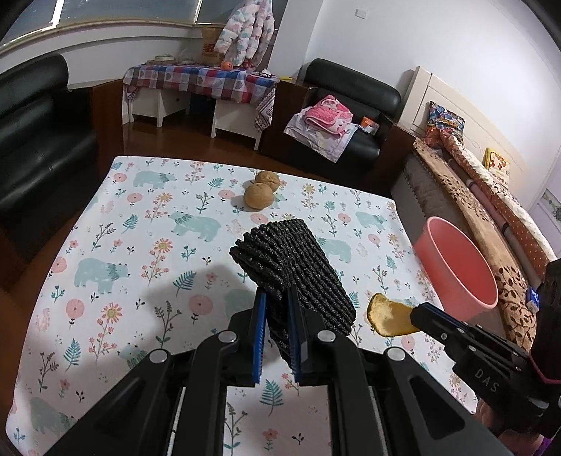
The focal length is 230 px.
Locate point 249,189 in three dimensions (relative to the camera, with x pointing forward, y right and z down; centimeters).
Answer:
(28.4, -3.9, -4.9)

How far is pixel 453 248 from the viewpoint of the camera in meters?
0.398

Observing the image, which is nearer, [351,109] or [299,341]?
[299,341]

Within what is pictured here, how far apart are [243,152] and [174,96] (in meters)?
0.870

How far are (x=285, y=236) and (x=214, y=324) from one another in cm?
10.5

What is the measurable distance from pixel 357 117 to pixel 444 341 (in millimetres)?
1683

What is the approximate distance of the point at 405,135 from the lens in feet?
3.705

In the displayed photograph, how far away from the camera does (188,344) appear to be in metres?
0.156

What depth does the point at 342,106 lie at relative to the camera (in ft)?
4.499

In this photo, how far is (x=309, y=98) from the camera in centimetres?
130.3

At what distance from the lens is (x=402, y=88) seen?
1479mm

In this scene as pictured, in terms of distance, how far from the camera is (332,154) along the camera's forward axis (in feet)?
4.218

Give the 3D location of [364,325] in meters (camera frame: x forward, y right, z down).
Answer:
(0.215, 0.091, 0.103)

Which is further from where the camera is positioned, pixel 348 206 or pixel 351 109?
pixel 351 109

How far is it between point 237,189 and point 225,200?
0.033m

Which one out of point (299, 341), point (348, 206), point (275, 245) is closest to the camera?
point (299, 341)

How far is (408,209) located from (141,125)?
2.079 m

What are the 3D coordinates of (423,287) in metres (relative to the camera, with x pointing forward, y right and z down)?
(0.273, 0.208, 0.084)

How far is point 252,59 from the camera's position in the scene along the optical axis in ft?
4.550

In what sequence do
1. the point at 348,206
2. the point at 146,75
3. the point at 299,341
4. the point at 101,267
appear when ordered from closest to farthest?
the point at 299,341, the point at 101,267, the point at 348,206, the point at 146,75

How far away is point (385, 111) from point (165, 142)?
5.525 ft

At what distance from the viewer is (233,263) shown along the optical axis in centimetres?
23.0

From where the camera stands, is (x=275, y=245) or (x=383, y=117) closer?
(x=275, y=245)
